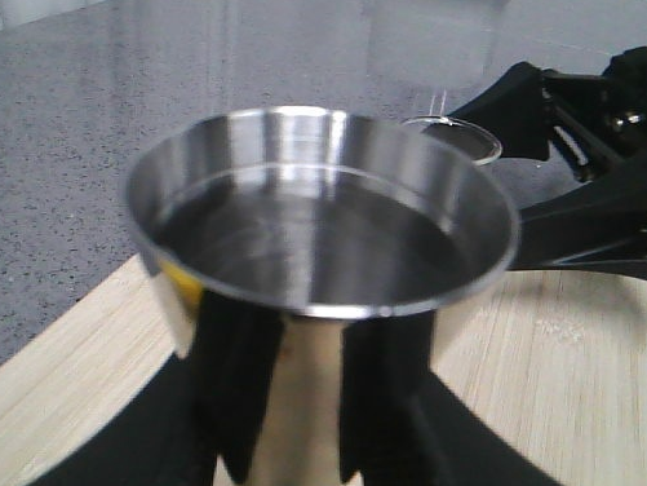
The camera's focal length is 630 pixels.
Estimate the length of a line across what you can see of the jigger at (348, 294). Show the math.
Actual size ~ 4.6 cm
Edge pixels: (284, 107), (393, 424)
Size in the image = sqrt((393 - 284)**2 + (424 - 107)**2) = 335 px
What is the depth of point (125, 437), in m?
0.07
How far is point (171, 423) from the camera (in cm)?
7.8
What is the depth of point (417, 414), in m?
0.08
